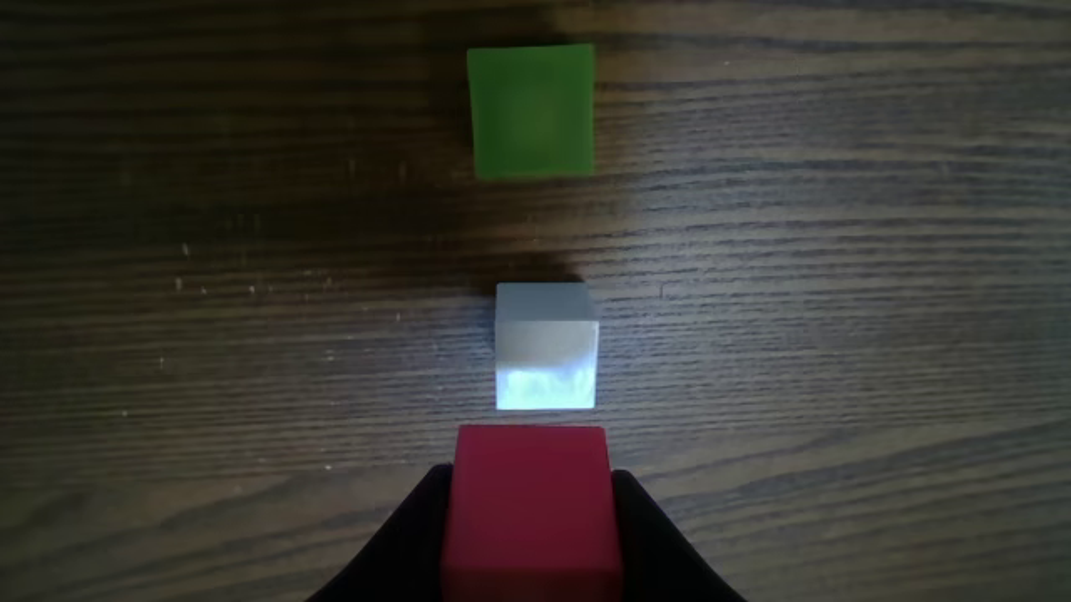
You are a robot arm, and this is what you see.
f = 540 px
Q1. Ranking the objects by how close they appear to the image's bottom edge, closest first, does the red cube at (529, 545) rank above the green cube at (529, 82)?
A1. Yes

Q2. With one ping from a sonar on the camera, would it pick up the echo off the green cube at (529, 82) before the one off the red cube at (529, 545)?
A2. No

